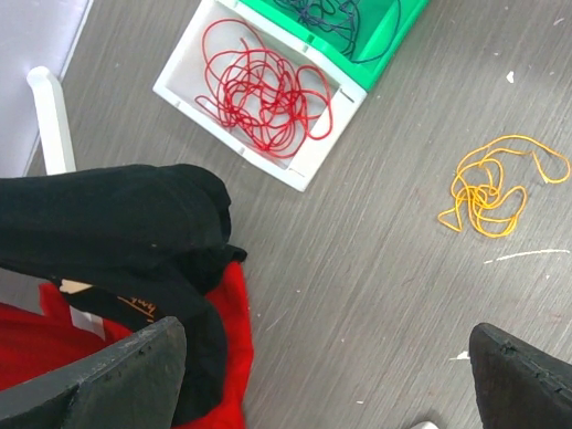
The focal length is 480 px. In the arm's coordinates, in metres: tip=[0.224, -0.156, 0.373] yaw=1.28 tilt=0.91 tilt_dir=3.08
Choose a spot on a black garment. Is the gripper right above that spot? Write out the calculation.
Black garment: at (120, 229)
Where the gripper would land: (432, 288)
Error right in the image ~ -0.141 m
Error up in the image ~ 0.040 m
Image right, in the arm's axes = (cos(yaw), sin(yaw)) = (cos(1.28), sin(1.28)) = (0.287, 0.958)
Image up, in the arm's axes = (-sin(yaw), cos(yaw)) = (-0.958, 0.287)
Move = error right * image right + error up * image up = -0.141 * (0.287, 0.958) + 0.040 * (-0.958, 0.287) = (-0.079, -0.124) m
New position = tip + move = (0.224, -0.156) + (-0.079, -0.124) = (0.145, -0.280) m
Length of the move = sqrt((-0.079)**2 + (-0.124)**2) = 0.147 m
Lined up (within 0.02 m)? 0.147 >= 0.02, so no
